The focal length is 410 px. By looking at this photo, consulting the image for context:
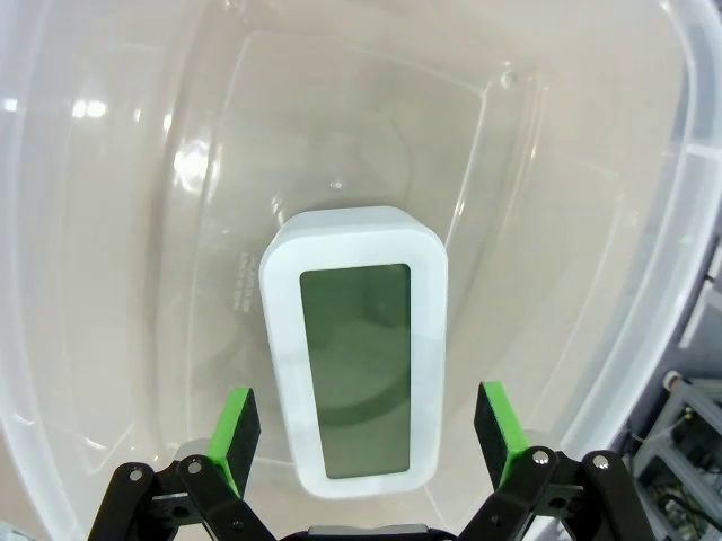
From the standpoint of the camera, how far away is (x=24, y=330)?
0.192m

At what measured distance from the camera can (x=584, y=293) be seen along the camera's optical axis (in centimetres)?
21.3

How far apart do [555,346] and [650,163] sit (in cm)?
12.3

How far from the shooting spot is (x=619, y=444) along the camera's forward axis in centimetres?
157.7

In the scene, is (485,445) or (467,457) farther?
(467,457)

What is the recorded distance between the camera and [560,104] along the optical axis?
0.175 meters

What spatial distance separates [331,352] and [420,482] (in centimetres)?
9.3

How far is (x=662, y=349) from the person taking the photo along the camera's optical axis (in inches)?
4.30

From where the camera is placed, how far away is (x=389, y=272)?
0.490 feet

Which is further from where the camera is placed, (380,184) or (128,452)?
(128,452)

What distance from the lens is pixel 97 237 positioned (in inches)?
7.01

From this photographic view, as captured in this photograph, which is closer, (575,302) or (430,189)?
(430,189)

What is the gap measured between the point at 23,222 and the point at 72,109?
7.0 cm

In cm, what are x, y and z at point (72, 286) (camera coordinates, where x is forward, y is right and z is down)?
(18.6, -15.8, 0.4)

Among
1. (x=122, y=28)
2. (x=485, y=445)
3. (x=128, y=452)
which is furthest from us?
(x=128, y=452)

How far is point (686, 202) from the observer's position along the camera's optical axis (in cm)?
9.5

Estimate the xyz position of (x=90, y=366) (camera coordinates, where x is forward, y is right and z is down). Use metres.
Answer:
(0.204, -0.162, 0.052)

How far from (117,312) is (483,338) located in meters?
0.200

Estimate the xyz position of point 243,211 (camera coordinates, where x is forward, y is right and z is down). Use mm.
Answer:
(183, -55, -32)

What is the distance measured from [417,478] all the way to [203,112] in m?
0.203

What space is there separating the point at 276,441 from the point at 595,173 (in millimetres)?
239

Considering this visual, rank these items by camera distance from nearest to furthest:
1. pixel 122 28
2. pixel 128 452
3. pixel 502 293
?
pixel 122 28, pixel 502 293, pixel 128 452

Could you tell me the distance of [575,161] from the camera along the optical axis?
0.610ft
